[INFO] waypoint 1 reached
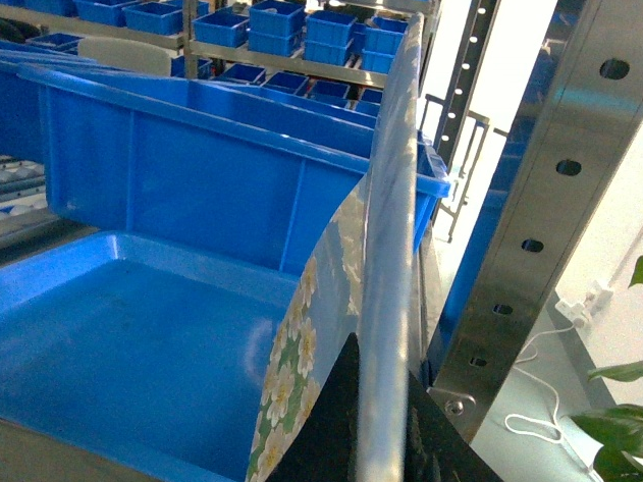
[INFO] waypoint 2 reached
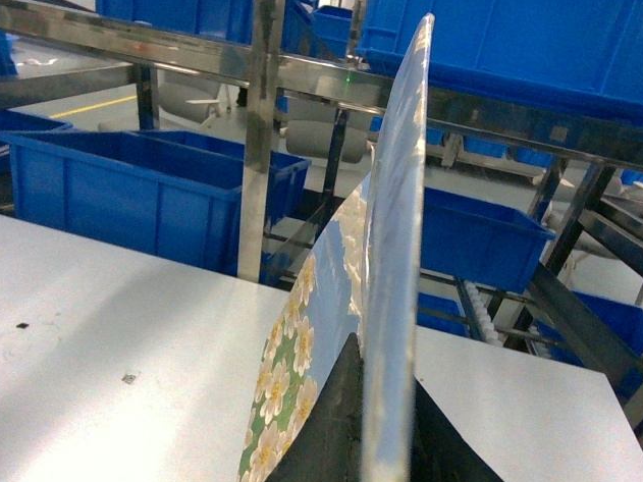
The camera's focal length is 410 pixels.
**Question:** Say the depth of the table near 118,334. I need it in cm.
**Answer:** 53.8 cm.

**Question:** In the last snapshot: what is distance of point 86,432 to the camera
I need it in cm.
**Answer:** 42.0 cm.

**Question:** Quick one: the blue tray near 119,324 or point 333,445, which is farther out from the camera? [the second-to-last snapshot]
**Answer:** The blue tray near 119,324.

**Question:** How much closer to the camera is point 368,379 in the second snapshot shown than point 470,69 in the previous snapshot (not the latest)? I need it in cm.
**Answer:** 72.8 cm.

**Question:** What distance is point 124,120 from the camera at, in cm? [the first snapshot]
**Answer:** 44.1 cm.

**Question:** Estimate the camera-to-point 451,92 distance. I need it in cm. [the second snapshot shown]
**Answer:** 48.2 cm.

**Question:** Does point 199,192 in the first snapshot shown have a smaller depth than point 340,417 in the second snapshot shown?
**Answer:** No.

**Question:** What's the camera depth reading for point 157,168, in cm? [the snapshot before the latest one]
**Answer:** 45.3 cm.

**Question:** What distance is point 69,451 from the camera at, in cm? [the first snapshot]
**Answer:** 22.4 cm.

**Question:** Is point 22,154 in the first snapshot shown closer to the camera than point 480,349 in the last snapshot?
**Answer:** No.

